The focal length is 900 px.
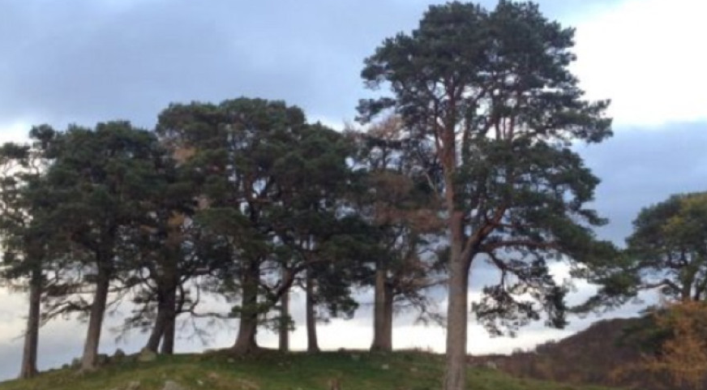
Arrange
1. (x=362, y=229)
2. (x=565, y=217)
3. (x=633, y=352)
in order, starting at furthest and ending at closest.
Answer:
1. (x=633, y=352)
2. (x=362, y=229)
3. (x=565, y=217)

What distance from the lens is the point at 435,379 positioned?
47154mm

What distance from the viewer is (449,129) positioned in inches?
1633

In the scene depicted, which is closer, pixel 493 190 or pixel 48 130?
pixel 493 190

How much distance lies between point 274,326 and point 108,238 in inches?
424

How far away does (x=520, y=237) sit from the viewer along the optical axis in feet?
128

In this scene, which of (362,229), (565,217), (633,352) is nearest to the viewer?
(565,217)

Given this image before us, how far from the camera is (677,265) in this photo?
51598 mm

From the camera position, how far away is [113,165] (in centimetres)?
4744

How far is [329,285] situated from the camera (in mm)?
47313

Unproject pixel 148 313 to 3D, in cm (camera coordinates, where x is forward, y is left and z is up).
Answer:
(5126, 1163, -673)

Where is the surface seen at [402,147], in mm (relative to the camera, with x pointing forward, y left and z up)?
(43836, -2402, 2340)

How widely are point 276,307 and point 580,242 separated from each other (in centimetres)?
1615

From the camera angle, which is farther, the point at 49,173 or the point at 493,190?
the point at 49,173

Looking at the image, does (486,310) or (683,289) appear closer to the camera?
(486,310)

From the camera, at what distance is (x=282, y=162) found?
148 feet

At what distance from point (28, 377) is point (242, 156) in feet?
60.5

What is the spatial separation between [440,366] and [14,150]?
28.2 meters

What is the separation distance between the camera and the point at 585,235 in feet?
119

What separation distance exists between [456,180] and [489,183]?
1371mm

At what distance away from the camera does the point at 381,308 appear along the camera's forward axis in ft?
182

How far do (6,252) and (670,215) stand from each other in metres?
38.9

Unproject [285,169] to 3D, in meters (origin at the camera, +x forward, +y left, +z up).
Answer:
(45.62, 3.43, 1.32)
